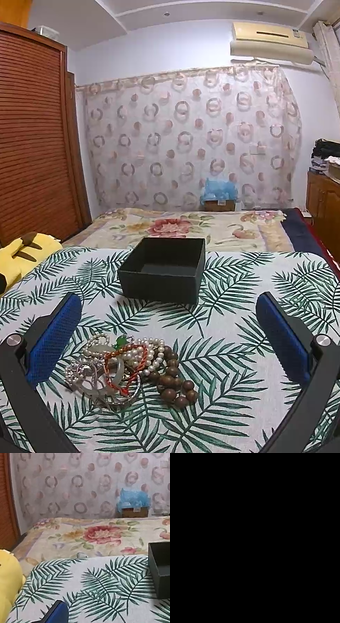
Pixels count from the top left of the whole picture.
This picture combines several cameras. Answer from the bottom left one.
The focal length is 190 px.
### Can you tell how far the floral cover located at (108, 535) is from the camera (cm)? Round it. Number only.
130

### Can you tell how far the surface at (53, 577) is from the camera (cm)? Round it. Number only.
43

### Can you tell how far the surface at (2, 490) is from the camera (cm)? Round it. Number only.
119

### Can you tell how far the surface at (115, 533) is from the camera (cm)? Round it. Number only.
131

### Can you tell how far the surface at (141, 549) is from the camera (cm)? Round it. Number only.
106

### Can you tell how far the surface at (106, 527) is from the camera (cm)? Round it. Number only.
140

